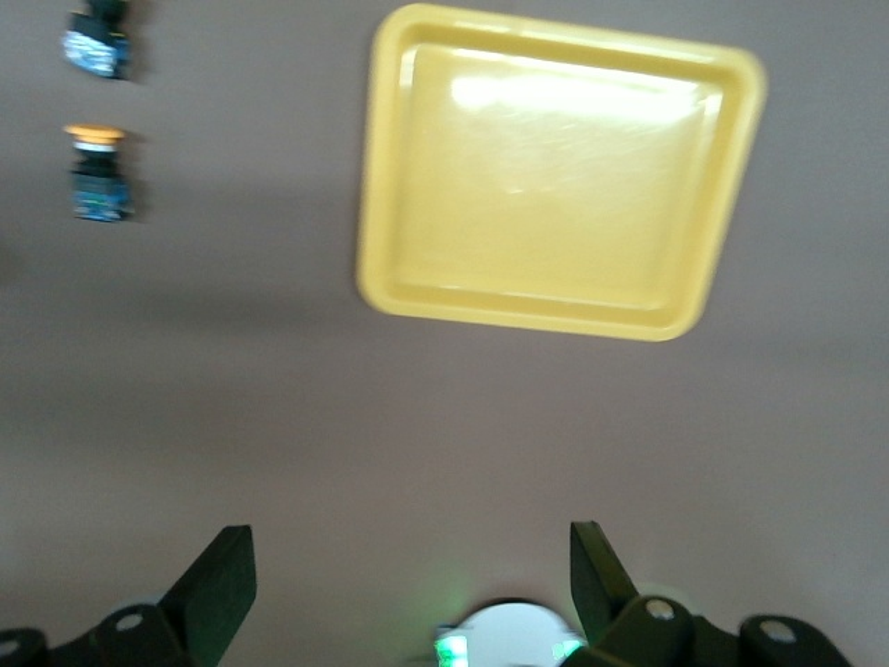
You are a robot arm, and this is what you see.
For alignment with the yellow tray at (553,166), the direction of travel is right.
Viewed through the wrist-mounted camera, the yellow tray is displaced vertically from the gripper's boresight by 17.7cm up.
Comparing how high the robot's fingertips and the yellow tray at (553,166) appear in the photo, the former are lower.
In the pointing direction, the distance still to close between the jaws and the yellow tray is 35.6cm.
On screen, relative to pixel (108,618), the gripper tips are higher.
